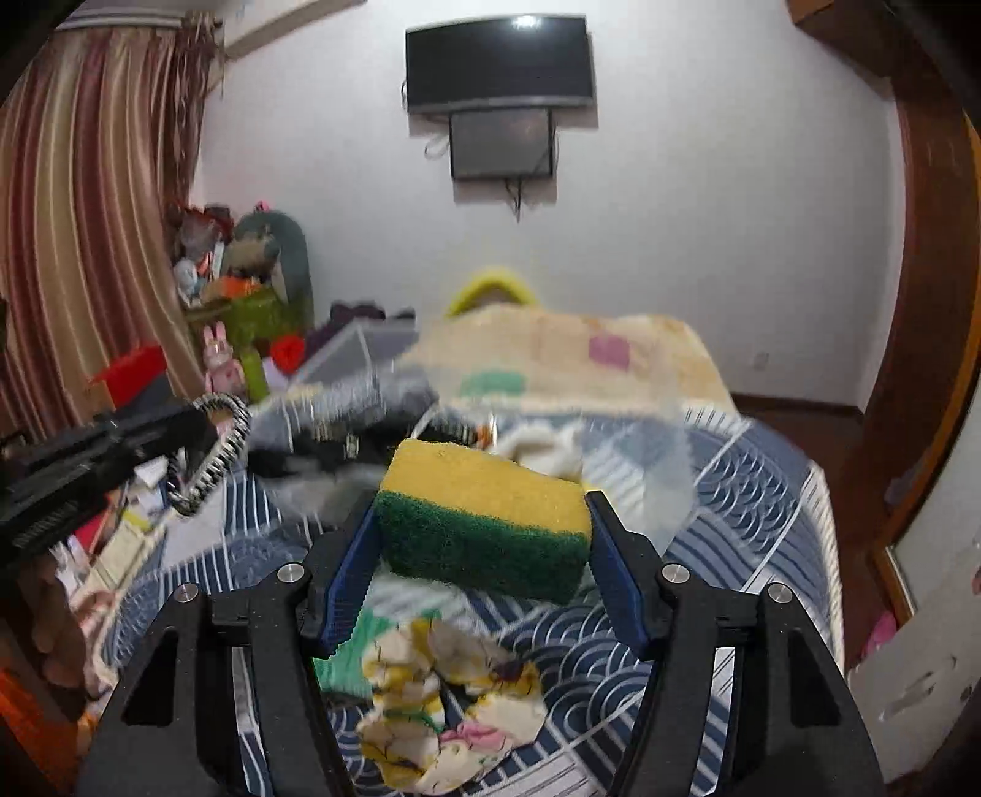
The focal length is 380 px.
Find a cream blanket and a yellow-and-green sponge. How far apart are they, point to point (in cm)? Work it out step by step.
Cream blanket: pixel (552, 355), depth ≈ 73.5 cm
Yellow-and-green sponge: pixel (484, 522), depth ≈ 9.7 cm
Gap in the image plane ≈ 19.4 cm
Depth gap = 73.5 − 9.7 = 63.8 cm
Total distance = √(gap in the image plane² + depth gap²) = √(19.4² + 63.8²) = 66.7 cm
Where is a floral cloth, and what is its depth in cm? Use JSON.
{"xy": [442, 711], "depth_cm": 12.7}
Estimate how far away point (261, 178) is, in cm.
142.9
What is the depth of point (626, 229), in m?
1.327
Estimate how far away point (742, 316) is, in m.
1.378
